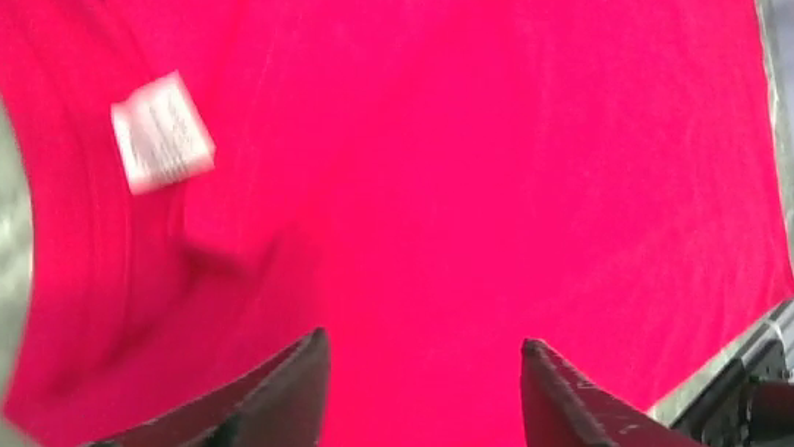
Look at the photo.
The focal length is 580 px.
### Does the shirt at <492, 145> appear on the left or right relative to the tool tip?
right

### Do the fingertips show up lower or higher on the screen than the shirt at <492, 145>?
lower

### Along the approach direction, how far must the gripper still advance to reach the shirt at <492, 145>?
17.5 cm

